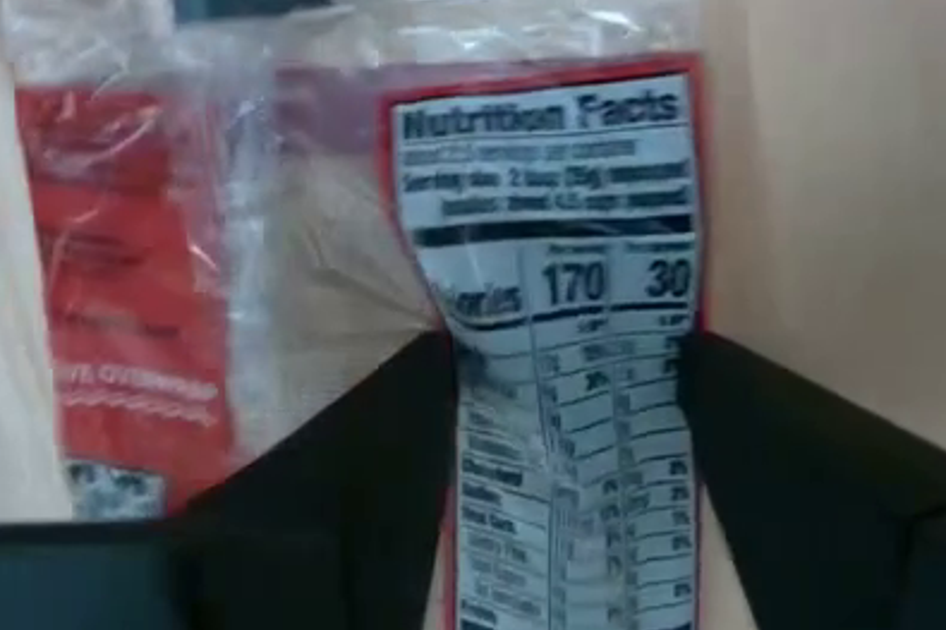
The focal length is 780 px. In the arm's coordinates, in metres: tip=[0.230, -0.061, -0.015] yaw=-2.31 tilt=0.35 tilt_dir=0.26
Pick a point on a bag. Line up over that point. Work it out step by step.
Bag: pixel (542, 274)
Spot straight below the gripper: (571, 368)
Gap right in the image: about 0.000 m
Gap up in the image: about 0.016 m
Image right, in the arm's axes = (cos(yaw), sin(yaw)) = (cos(-2.31), sin(-2.31)) = (-0.674, -0.739)
Image up, in the arm's axes = (-sin(yaw), cos(yaw)) = (0.739, -0.674)
Move = gap right * image right + gap up * image up = 0.000 * (-0.674, -0.739) + 0.016 * (0.739, -0.674) = (0.012, -0.011) m
Goal = tip + move = (0.230, -0.061) + (0.012, -0.011) = (0.242, -0.072) m
Distance to move = sqrt(0.012^2 + (-0.011)^2) = 0.016 m
Lined up before the move (within 0.02 m)? 0.016 < 0.02, so yes
